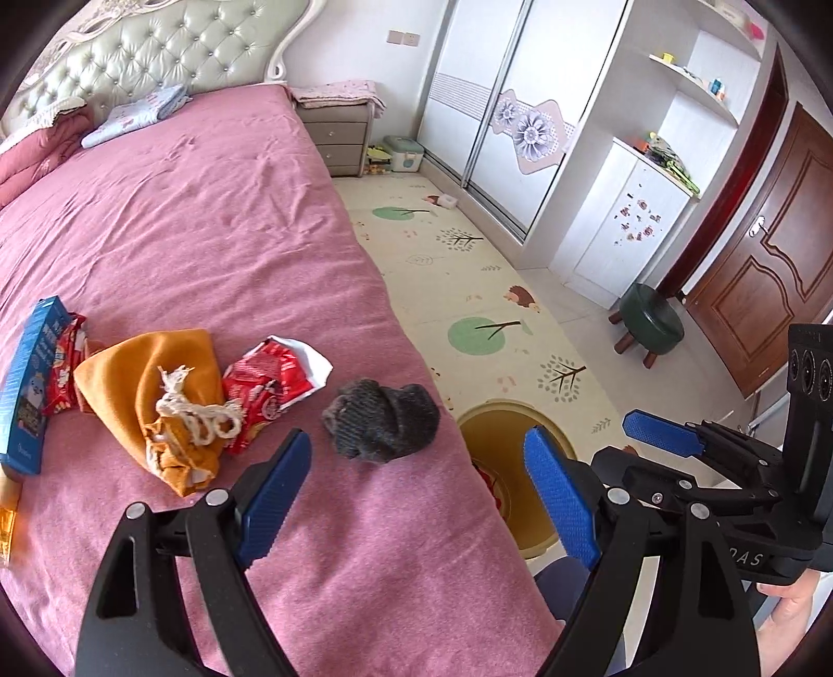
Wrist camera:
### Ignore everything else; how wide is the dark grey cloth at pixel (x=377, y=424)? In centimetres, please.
around 4.8 centimetres

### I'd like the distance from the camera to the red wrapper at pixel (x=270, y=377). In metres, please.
around 0.202 metres

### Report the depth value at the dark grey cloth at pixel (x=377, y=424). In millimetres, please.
around 182 millimetres

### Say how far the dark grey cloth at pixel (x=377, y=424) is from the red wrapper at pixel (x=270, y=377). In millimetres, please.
around 84 millimetres

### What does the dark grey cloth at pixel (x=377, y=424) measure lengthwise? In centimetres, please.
around 7.5 centimetres

